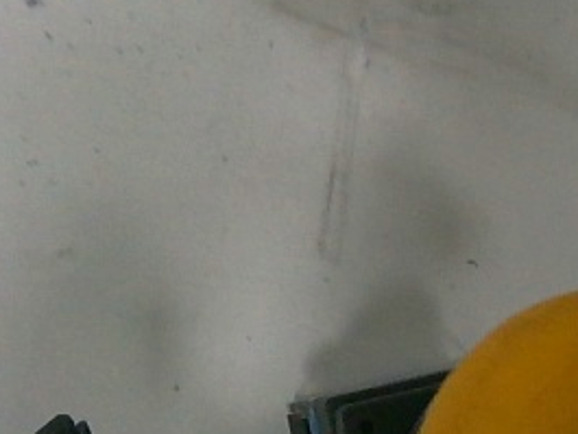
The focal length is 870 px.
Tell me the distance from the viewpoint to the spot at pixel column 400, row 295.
~14.7 cm.

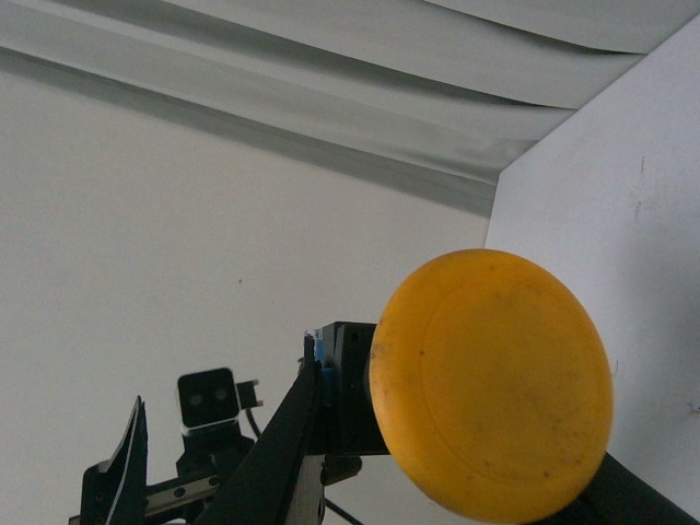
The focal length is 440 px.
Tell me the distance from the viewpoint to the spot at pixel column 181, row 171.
~74.7 cm.

